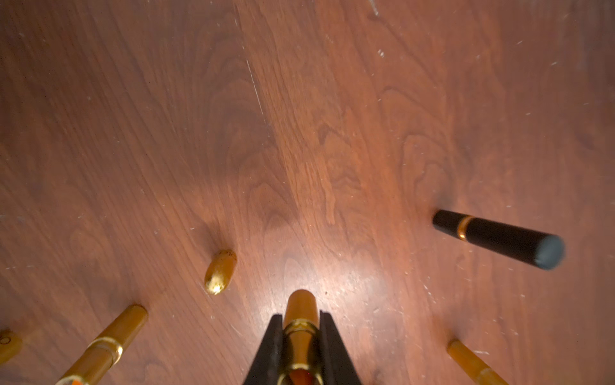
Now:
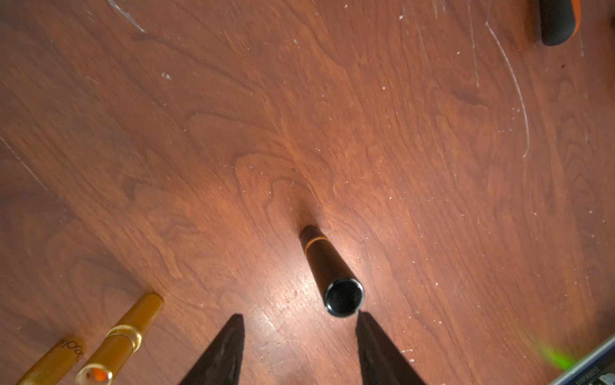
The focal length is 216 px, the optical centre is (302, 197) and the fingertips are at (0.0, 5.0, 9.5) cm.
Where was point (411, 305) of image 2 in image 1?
[498, 309]
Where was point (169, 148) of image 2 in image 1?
[363, 110]
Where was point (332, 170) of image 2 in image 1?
[473, 168]
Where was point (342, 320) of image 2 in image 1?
[443, 304]
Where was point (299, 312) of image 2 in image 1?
[411, 286]
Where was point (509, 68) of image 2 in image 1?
out of view
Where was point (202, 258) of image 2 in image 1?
[355, 212]
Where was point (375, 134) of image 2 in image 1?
[512, 149]
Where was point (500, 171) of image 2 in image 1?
[594, 209]
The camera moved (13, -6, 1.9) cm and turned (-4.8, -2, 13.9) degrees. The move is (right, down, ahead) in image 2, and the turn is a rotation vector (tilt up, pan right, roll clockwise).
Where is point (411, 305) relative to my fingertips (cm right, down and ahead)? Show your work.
In image 1: (498, 309)
Lens distortion: small
With the camera's turn undone = (498, 309) rotated by (4.8, 2, -13.9) degrees = (525, 240)
Parallax in x = 525 − 411 = 114 px
Pixels from centre = 525 − 302 = 223 px
Depth = (focal length × move right − pixels from centre × move ahead) / parallax = (216 × 13 − 223 × 1.9) / 114 = (2808 − 423.7) / 114 = 2384.3 / 114 = 20.9 cm
Right of the camera ≈ 10.5 cm
Down from the camera ≈ 9.8 cm
From the fingertips = (right, down, depth) − fingertips = (10.5, 9.8, 20.9) − (0.0, 5.0, 9.5) = (10.5, 4.8, 11.4) cm
Would the fingertips close on that exact spot? no
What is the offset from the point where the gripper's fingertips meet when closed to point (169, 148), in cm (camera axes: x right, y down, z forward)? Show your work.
In image 1: (363, 110)
Lens distortion: small
With the camera's turn undone = (363, 110) rotated by (4.8, 2, -13.9) degrees = (348, 74)
Parallax in x = 348 − 169 = 179 px
Pixels from centre = 348 − 302 = 46 px
Depth = (focal length × move right − pixels from centre × move ahead) / parallax = (216 × 13 − 46 × 1.9) / 179 = (2808 − 87.4) / 179 = 2720.6 / 179 = 15.2 cm
Right of the camera ≈ -9.4 cm
Down from the camera ≈ -3.3 cm
From the fingertips = (right, down, depth) − fingertips = (-9.4, -3.3, 15.2) − (0.0, 5.0, 9.5) = (-9.4, -8.3, 5.7) cm
Would the fingertips close on that exact spot? no
